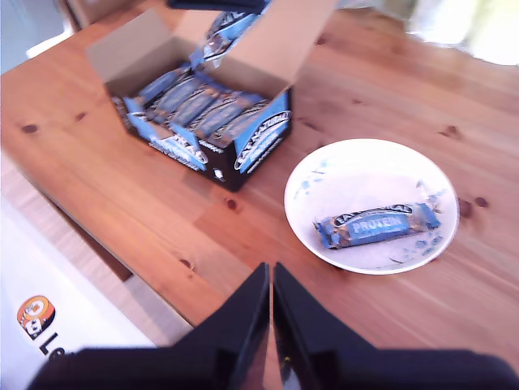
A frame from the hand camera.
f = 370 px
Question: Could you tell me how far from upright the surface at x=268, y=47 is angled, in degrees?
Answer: 60°

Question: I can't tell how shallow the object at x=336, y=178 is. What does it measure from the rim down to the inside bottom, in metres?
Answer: 0.031 m

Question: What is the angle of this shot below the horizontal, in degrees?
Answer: 52°

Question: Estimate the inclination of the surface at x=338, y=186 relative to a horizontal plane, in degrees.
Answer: 6°

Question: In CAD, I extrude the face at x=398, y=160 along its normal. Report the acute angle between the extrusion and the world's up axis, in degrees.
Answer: 51°

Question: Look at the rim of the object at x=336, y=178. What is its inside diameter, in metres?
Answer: 0.183 m

